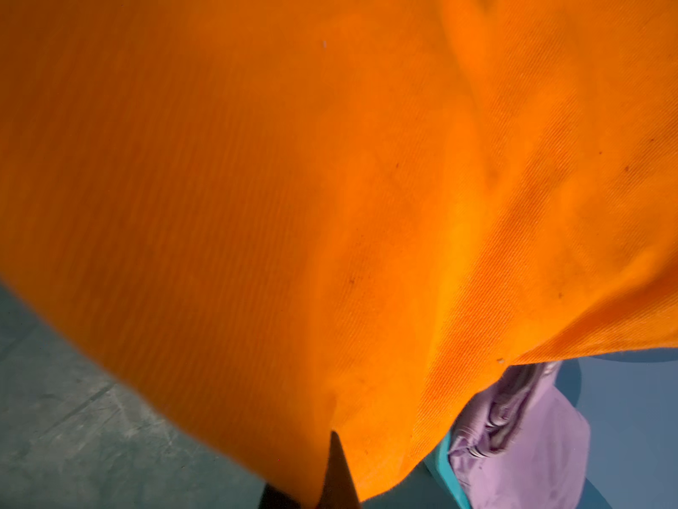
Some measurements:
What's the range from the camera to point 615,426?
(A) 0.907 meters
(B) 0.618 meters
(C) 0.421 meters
B
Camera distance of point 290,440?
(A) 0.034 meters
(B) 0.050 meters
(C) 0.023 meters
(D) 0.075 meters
D
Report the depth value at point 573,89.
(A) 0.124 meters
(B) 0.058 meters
A
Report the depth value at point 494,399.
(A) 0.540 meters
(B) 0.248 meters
B
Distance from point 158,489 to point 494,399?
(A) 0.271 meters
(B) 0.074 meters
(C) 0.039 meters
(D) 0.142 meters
A
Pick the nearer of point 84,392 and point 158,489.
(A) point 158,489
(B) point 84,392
B
